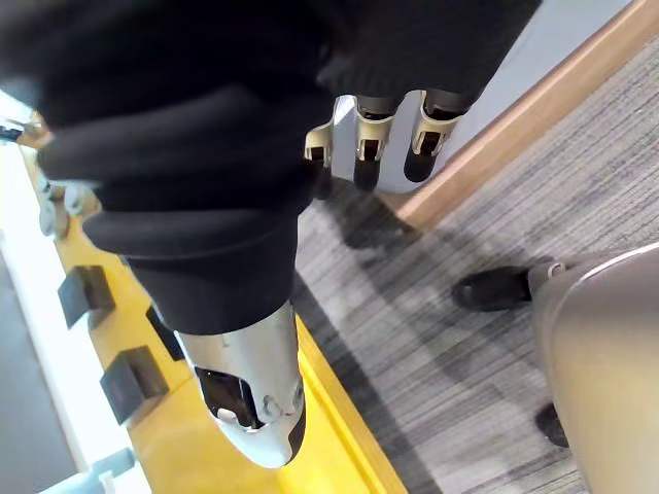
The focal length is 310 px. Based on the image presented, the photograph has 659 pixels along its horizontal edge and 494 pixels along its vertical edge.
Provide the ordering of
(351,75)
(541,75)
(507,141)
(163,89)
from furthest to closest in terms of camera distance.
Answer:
(507,141) → (541,75) → (351,75) → (163,89)

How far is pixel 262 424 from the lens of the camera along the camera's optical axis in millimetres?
68

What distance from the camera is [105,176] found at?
0.047 metres

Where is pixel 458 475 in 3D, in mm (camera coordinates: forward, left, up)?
(561, -248, -395)

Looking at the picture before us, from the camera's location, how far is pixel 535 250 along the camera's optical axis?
0.499 metres

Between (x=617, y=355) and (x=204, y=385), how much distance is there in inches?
5.84

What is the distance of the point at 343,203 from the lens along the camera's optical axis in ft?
2.179

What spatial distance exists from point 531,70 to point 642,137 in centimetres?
25.2

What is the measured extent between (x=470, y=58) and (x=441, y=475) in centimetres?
70.2

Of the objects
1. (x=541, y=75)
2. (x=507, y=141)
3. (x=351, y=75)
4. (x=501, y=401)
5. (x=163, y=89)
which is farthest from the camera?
(x=501, y=401)

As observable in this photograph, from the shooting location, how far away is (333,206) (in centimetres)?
67.5

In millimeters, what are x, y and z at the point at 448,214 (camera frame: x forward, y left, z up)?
(546, -222, 77)

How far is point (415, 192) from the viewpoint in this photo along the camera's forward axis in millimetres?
411

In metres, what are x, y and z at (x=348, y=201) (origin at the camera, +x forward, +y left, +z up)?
(0.659, -0.057, 0.122)

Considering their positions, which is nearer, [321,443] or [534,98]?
[534,98]

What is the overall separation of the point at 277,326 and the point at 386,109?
109 millimetres

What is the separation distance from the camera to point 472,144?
1.225 feet

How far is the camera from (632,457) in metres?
0.101

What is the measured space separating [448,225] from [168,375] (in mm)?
541

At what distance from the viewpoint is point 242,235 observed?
5.1 cm

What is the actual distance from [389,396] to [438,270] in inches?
10.62

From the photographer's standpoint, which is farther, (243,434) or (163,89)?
(243,434)

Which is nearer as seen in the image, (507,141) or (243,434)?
(243,434)
